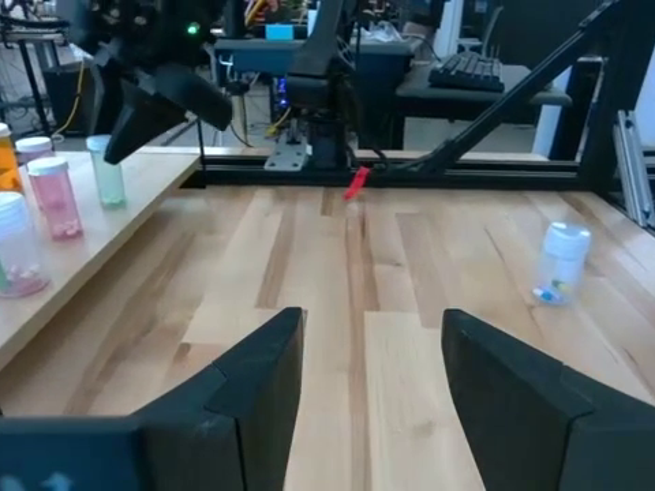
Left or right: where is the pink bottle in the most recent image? left
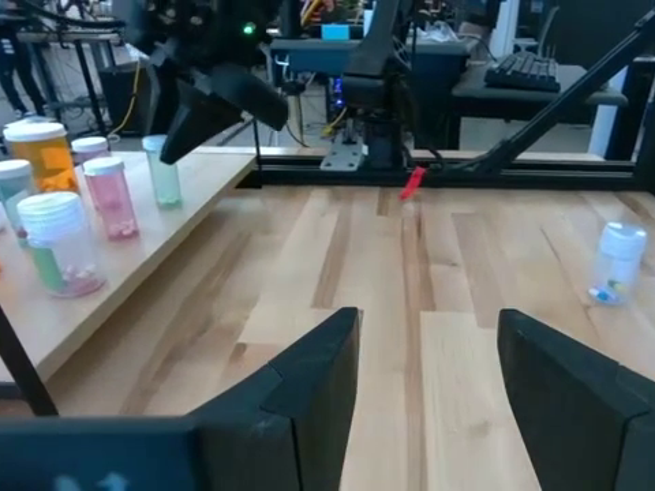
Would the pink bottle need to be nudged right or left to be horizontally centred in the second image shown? right
